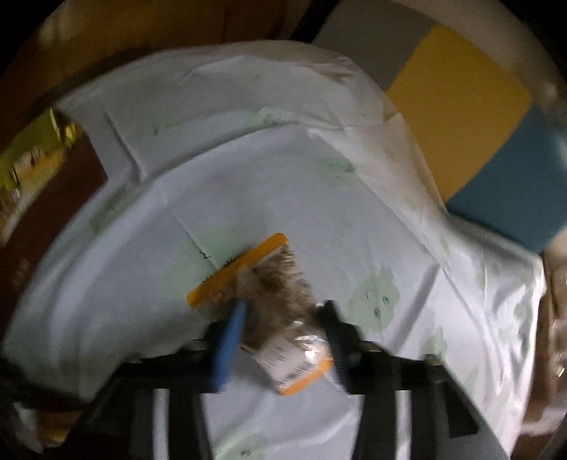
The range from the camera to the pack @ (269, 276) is 12.9 cm.
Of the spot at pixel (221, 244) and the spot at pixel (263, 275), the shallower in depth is the spot at pixel (263, 275).
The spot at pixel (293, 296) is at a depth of 11.9 cm.
